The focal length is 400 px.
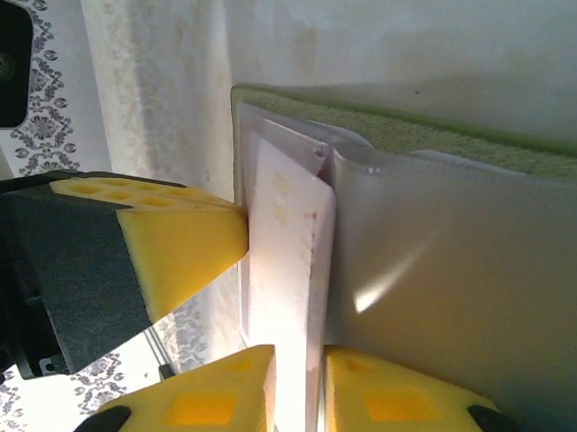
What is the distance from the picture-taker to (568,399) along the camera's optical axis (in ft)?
0.192

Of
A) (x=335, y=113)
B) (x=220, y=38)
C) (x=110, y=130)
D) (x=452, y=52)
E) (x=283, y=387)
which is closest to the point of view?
(x=452, y=52)

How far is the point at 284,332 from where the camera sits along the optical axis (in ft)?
0.374

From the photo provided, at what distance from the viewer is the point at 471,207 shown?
6.6 cm

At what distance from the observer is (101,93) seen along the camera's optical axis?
0.463 meters

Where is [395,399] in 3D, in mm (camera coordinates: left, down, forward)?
(-19, 32, 70)

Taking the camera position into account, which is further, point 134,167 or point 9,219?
point 134,167

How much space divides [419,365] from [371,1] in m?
0.075

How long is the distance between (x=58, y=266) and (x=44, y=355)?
0.038 metres

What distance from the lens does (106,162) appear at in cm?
56.6

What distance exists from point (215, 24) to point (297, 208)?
9.1 centimetres

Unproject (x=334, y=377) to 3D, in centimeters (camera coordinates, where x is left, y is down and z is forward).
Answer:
(-0.9, 3.0, 7.5)

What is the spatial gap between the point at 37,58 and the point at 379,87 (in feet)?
1.879

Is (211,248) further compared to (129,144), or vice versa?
(129,144)

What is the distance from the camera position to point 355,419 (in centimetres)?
6.0

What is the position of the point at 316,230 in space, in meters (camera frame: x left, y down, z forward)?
(-0.006, 0.003, 0.090)

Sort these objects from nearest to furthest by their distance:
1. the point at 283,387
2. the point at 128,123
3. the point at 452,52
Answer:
the point at 452,52 < the point at 283,387 < the point at 128,123

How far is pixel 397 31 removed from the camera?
7.5 cm

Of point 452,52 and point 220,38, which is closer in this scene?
point 452,52

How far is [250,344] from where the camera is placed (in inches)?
6.00

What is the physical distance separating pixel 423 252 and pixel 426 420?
0.029 metres

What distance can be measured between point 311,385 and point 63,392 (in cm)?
63.3

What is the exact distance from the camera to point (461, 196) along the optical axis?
6.7 centimetres
